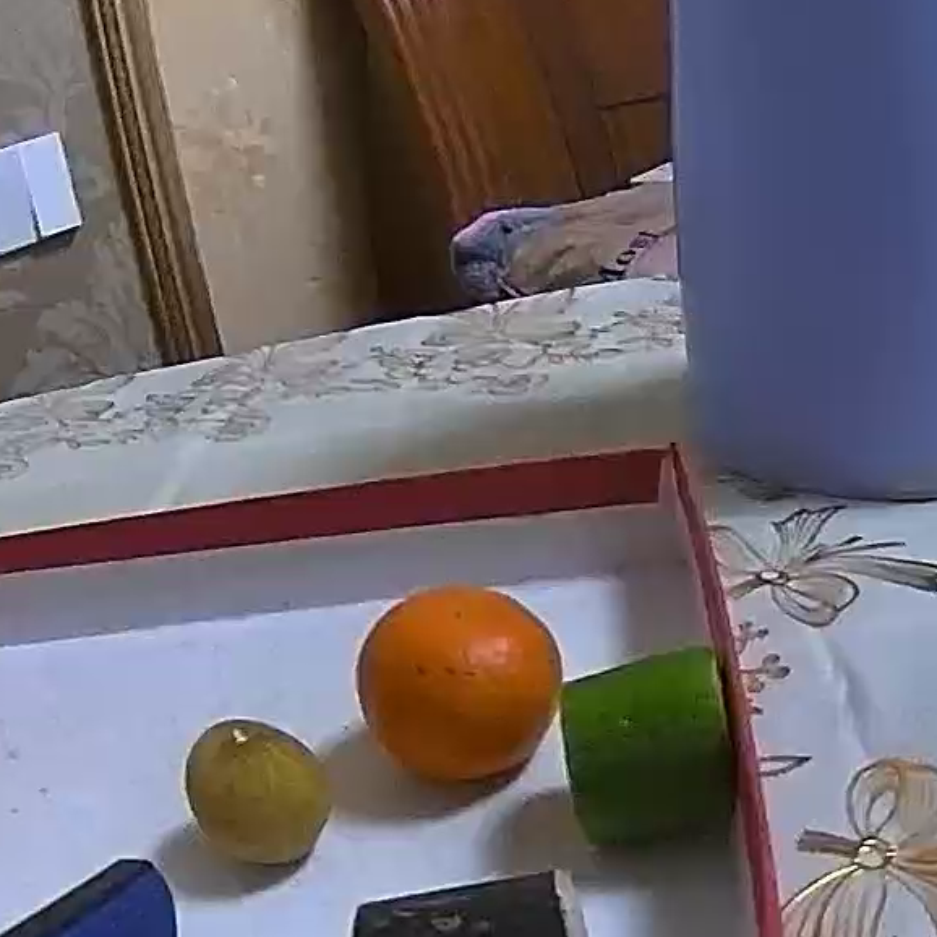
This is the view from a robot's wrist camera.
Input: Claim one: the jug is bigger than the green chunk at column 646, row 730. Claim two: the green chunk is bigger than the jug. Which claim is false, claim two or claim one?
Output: Claim two.
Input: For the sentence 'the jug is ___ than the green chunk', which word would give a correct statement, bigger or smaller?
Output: Bigger.
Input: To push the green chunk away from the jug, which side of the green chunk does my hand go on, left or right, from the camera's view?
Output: Right.
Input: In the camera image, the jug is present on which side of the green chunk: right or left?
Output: Right.
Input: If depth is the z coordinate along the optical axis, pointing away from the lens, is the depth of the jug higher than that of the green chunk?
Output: Yes.
